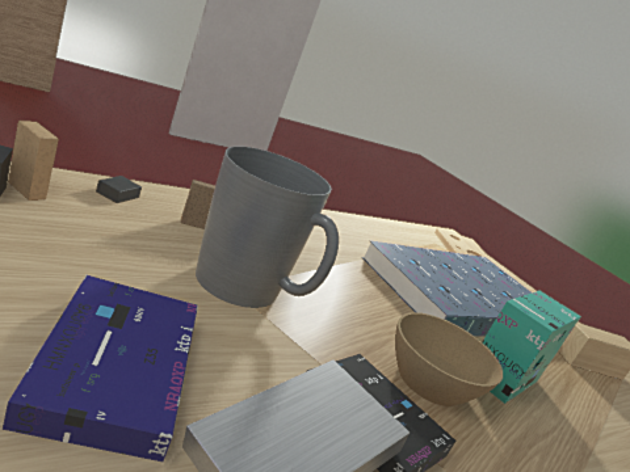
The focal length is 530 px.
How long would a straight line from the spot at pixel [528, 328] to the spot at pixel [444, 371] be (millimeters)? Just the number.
95
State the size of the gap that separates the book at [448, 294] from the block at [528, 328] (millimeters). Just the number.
27
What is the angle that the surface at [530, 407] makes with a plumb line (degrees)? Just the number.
90
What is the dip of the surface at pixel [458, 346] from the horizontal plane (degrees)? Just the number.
68
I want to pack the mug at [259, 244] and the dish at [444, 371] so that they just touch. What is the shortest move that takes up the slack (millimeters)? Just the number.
65
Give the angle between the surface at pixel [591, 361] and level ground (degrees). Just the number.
90
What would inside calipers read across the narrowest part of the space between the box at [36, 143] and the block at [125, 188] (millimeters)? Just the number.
54
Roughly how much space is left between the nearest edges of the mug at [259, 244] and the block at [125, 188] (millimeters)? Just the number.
108
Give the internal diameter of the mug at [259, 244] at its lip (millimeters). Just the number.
84
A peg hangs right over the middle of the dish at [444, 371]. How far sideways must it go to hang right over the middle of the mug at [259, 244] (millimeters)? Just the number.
175
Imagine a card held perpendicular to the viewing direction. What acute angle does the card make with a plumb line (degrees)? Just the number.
21
